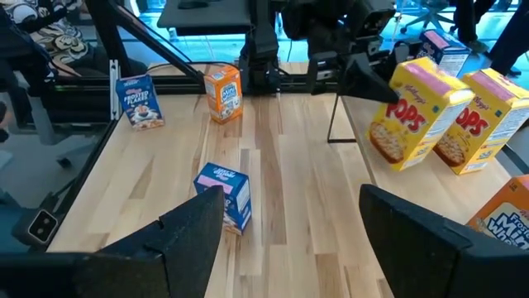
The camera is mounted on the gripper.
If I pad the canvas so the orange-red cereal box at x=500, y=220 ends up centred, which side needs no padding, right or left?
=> left
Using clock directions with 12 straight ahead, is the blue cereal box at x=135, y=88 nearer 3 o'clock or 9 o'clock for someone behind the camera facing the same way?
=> 9 o'clock
